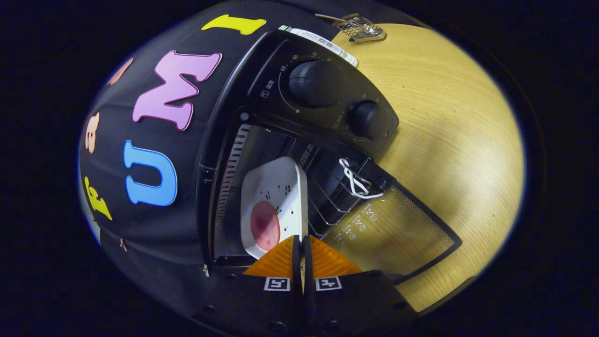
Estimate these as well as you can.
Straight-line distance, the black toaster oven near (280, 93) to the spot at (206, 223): 15.4 centimeters.
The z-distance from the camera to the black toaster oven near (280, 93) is 8.1 centimeters.
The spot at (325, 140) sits 11.7 centimeters from the camera.
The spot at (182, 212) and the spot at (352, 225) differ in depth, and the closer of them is the spot at (352, 225).
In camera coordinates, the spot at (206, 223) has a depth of 13.1 centimeters.
